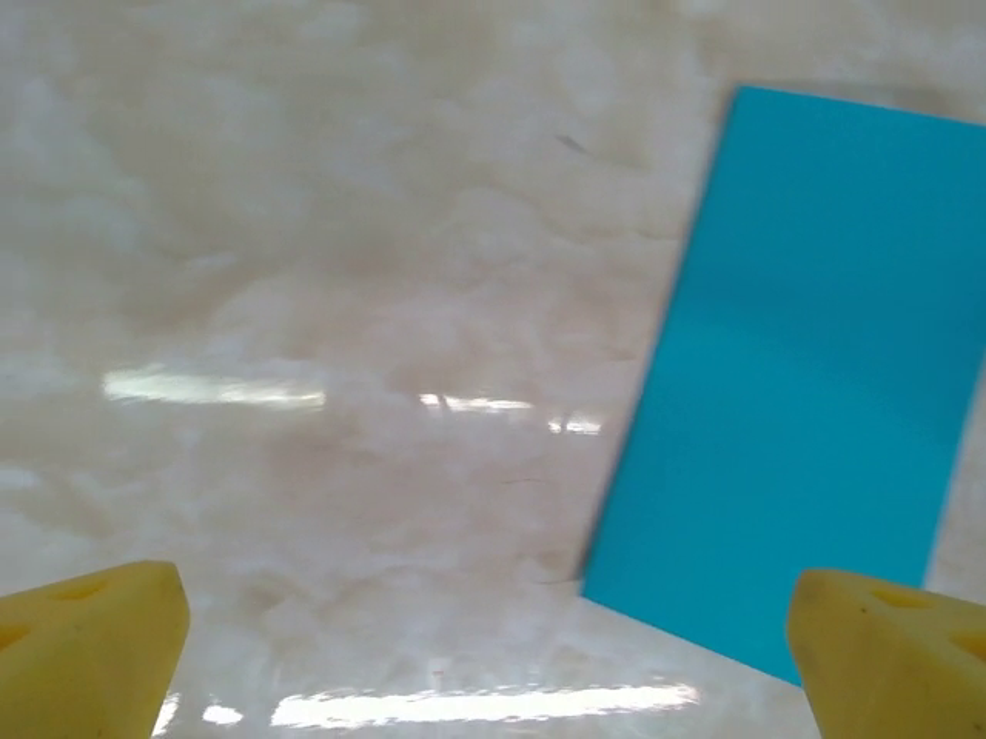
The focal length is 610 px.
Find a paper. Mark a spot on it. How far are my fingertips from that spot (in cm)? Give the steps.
Where the fingertips would meet: pixel (488, 595), depth ≈ 9.4 cm
Paper: pixel (801, 370), depth ≈ 22.8 cm
Ahead = object depth − fingertip depth = 22.8 − 9.4 = 13.4 cm
Right of the fingertips ≈ 12.0 cm
Down from the fingertips ≈ -3.6 cm
Straight-line distance = √(ahead² + right² + down²) = √(13.4² + 12.0² + (-3.6)²) = 18.3 cm
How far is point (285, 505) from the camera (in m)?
0.193
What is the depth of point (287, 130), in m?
0.189
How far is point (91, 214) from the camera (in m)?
0.179
